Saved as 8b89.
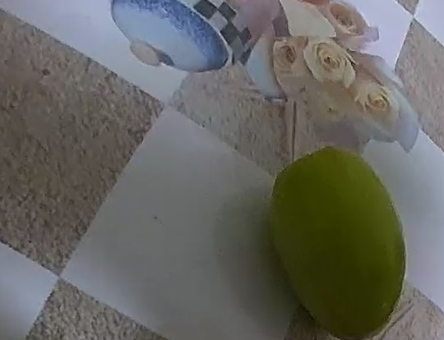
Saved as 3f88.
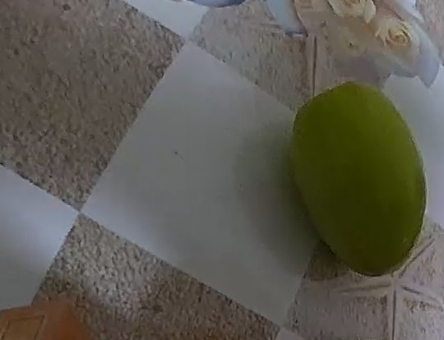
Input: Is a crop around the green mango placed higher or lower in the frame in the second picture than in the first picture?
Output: higher
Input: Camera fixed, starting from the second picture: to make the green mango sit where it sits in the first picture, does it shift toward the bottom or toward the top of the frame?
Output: toward the bottom
